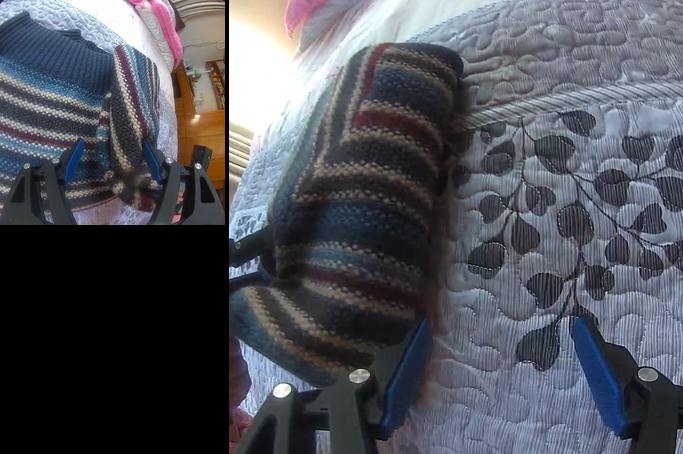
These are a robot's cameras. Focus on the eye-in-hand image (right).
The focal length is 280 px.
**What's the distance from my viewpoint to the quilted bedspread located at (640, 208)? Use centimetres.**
13.0cm

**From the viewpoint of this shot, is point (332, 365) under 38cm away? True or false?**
true

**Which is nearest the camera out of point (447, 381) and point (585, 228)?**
point (585, 228)

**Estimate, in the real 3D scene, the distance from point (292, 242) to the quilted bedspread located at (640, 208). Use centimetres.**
22.6cm

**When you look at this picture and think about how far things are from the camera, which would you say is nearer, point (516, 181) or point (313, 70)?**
point (516, 181)

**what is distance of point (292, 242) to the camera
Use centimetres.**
18.1cm

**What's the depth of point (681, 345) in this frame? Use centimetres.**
10.2cm

